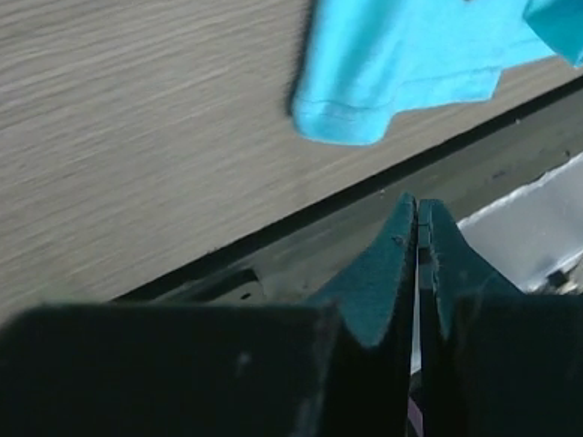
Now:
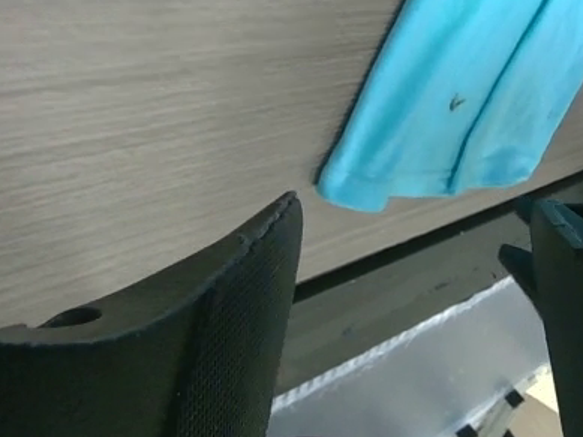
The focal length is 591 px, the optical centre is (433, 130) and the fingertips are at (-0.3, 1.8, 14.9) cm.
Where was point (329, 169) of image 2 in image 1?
[298, 101]
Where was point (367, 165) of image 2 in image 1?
[349, 91]
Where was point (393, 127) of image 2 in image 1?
[374, 43]
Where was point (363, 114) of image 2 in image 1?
[326, 34]
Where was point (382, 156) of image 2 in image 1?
[368, 78]
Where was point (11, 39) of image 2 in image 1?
out of view
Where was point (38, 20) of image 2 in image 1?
out of view
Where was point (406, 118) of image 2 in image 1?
[393, 28]
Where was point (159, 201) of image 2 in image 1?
[75, 173]
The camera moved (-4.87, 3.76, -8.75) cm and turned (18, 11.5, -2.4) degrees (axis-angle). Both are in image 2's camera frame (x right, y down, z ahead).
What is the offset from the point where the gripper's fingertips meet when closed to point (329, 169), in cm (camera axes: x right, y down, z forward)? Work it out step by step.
In image 1: (298, 101)
Lens distortion: small
With the camera's turn undone = (298, 101) rotated by (-18, -11.5, 2.4) degrees = (154, 287)
Shift in x = 154 − 329 = -175 px
Pixels from centre = 154 − 433 = -279 px
Depth = (focal length × move right − pixels from centre × move ahead) / shift = (591 × (-4.87) − (-279) × (-8.75)) / (-175) = (-2878.17 − 2441.25) / (-175) = -5319.42 / (-175) = 30.4 cm
Right of the camera = (x − centre x) × depth / focal length = (329 − 433) × 30.4 / 591 = -5.3 cm
Down from the camera = (y − centre y) × depth / focal length = (169 − 130) × 30.4 / 591 = 2.0 cm
Offset = (right, down, depth) − fingertips = (-5.3, 2.0, 30.4) − (-0.3, 1.8, 14.9) = (-5.0, 0.2, 15.5) cm
Would the fingertips close on that exact spot? no
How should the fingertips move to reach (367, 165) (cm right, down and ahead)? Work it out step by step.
In image 1: (349, 91)
Lens distortion: small
With the camera's turn undone = (349, 91) rotated by (-18, -11.5, 2.4) degrees = (215, 277)
Shift in x = 215 − 367 = -152 px
Pixels from centre = 215 − 433 = -218 px
Depth = (focal length × move right − pixels from centre × move ahead) / shift = (591 × (-4.87) − (-218) × (-8.75)) / (-152) = (-2878.17 − 1907.5) / (-152) = -4785.67 / (-152) = 31.5 cm
Right of the camera = (x − centre x) × depth / focal length = (367 − 433) × 31.5 / 591 = -3.5 cm
Down from the camera = (y − centre y) × depth / focal length = (165 − 130) × 31.5 / 591 = 1.9 cm
Offset = (right, down, depth) − fingertips = (-3.5, 1.9, 31.5) − (-0.3, 1.8, 14.9) = (-3.2, 0.1, 16.6) cm
Would the fingertips close on that exact spot? no
